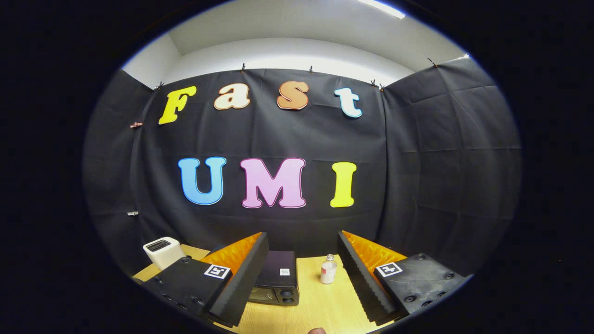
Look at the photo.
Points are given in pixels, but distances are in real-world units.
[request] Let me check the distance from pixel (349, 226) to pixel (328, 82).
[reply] 118 centimetres.
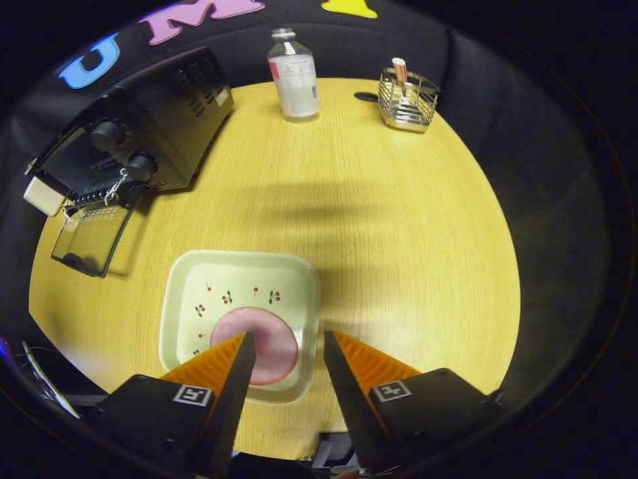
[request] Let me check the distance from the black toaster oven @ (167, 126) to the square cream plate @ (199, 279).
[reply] 19 centimetres.
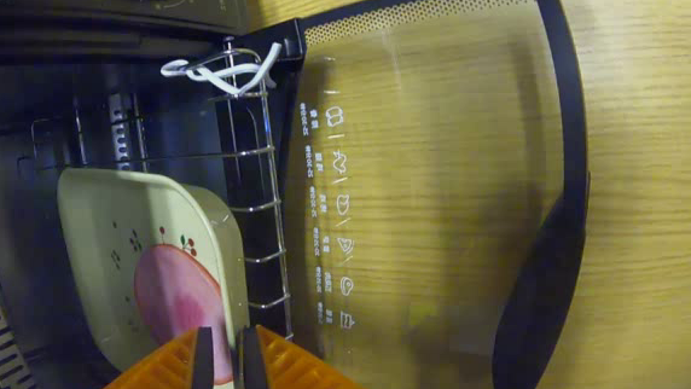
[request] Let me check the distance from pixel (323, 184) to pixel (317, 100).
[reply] 5 centimetres.
